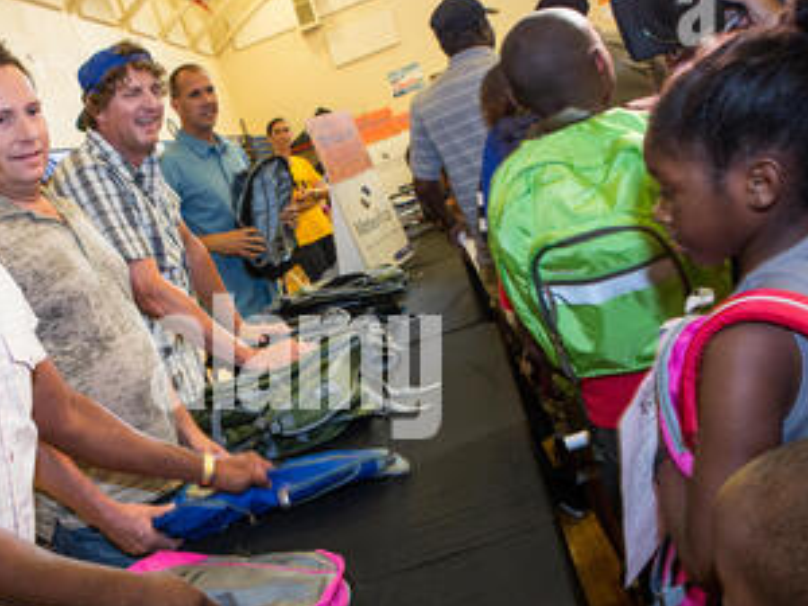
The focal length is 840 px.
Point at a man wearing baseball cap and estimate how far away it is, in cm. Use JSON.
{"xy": [154, 222], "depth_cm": 191.5}
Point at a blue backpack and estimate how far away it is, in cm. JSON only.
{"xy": [281, 494], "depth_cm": 133.1}
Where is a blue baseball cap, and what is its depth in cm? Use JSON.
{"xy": [106, 65], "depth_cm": 193.5}
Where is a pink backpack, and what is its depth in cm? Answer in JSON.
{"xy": [238, 596], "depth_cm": 106.5}
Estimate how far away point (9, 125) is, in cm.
151.1
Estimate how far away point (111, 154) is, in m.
1.85
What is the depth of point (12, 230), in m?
1.45
